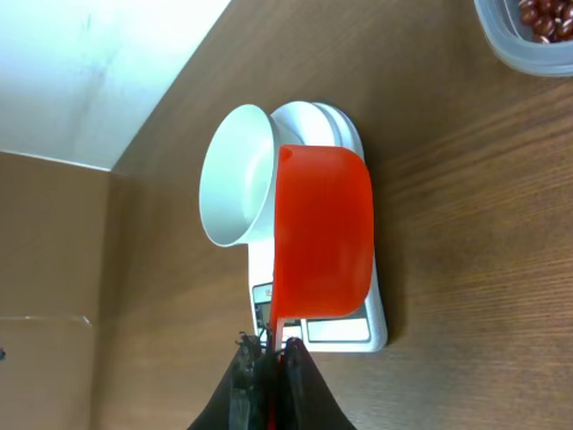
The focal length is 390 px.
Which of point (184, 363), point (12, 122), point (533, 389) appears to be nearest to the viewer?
point (533, 389)

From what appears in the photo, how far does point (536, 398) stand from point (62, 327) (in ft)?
3.25

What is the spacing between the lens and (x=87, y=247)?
3.264 ft

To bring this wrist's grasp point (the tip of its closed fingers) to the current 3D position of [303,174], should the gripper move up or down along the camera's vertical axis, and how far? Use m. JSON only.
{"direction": "up", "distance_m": 0.045}

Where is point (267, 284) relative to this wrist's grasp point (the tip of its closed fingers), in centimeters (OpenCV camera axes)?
(-1.6, 3.2, 27.4)

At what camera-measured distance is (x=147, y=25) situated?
2.075ft

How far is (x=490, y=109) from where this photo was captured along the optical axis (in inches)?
9.71

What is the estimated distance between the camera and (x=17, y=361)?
842 mm

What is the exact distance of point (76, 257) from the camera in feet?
3.20

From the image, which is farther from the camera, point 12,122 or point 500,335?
point 12,122

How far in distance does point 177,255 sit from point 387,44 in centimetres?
43.5

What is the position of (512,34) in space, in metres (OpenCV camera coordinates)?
(0.099, -0.079, 0.170)

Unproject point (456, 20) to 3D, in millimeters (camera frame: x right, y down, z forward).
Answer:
(121, -138, 276)

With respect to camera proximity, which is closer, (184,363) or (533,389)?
(533,389)

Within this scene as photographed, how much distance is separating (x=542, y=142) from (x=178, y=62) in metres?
0.65

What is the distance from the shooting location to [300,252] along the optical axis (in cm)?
9.6

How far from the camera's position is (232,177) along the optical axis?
0.38m

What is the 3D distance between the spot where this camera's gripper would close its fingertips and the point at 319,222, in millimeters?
34

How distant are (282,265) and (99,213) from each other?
42.11 inches

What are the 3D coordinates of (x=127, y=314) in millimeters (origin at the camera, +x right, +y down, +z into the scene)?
(-320, 200, 771)

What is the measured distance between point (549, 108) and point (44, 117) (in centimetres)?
92.8

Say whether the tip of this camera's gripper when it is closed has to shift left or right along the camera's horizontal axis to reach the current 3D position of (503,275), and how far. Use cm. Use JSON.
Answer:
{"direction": "right", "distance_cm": 12.7}

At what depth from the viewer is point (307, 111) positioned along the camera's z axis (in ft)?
1.10

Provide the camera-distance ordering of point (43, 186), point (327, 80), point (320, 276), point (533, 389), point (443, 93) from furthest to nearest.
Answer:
point (43, 186), point (327, 80), point (443, 93), point (533, 389), point (320, 276)

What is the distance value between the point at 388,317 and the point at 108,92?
730mm

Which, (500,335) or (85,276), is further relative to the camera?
(85,276)

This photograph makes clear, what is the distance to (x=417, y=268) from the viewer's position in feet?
0.89
